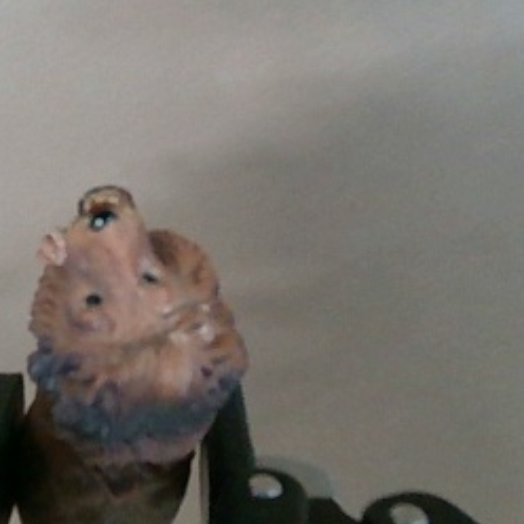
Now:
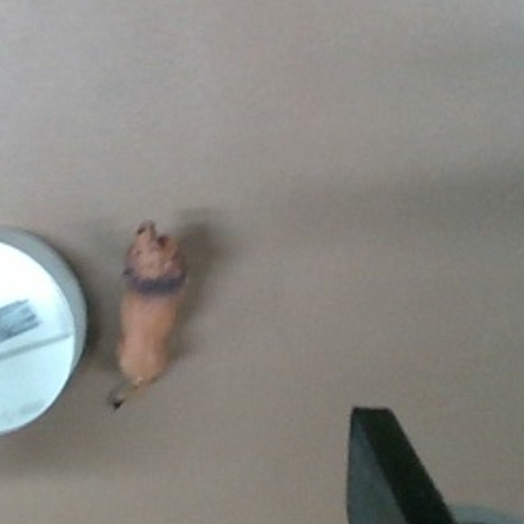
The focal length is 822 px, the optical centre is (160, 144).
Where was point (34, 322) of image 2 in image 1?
out of view
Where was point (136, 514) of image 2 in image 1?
out of view
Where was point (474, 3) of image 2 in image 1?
out of view
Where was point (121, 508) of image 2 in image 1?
out of view
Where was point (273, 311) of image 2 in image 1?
out of view
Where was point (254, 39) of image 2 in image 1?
out of view
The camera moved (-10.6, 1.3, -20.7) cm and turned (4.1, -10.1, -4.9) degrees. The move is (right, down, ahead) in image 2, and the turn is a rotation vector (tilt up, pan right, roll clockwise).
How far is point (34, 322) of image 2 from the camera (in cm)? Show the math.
Same point in image 1: out of view, so can't triangulate
Depth by eye ≈ 47.7 cm
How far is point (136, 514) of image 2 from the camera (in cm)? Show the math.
Same point in image 1: out of view, so can't triangulate
Depth by eye ≈ 51.2 cm
